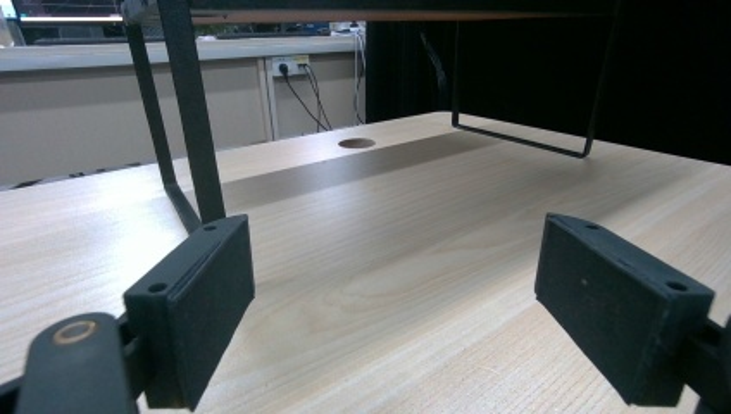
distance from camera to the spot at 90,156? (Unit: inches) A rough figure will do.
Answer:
It's about 46 inches away.
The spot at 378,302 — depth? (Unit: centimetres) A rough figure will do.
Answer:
About 21 centimetres.
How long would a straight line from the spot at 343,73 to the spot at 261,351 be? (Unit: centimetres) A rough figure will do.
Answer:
Roughly 157 centimetres.
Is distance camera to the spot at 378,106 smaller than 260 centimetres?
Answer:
yes
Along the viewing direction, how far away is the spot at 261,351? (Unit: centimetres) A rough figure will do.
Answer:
18 centimetres from the camera.
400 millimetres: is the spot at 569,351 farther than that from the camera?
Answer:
no
